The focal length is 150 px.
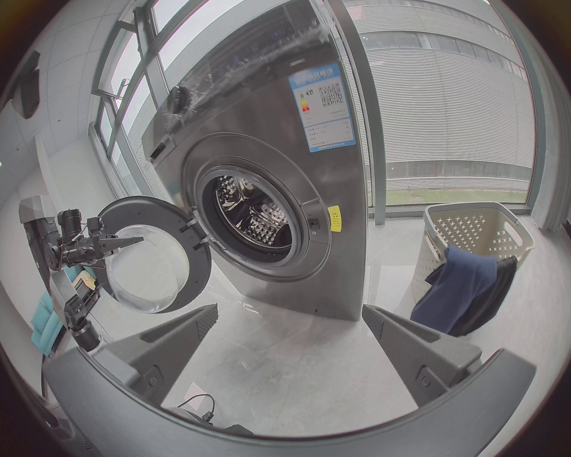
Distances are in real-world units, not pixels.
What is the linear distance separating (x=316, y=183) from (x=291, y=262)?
9.32 inches

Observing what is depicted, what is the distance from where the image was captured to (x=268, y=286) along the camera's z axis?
1.808 ft

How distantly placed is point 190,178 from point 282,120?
30.2 centimetres

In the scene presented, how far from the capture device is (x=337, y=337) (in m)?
0.485

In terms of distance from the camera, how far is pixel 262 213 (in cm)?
75.2

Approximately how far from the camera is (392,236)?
0.793 meters

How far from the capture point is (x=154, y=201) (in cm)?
36.8

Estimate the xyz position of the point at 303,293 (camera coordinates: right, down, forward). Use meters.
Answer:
(0.055, 0.215, 0.487)

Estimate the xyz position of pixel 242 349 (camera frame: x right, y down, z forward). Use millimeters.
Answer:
(-184, 511, 536)

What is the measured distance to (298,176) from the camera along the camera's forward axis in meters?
0.249

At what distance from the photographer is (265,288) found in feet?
1.895

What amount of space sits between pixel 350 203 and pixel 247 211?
0.561 metres

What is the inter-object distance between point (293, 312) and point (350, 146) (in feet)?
2.149

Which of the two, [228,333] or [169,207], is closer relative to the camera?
[169,207]

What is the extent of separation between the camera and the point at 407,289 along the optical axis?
0.523 metres

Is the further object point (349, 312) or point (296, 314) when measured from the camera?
point (296, 314)
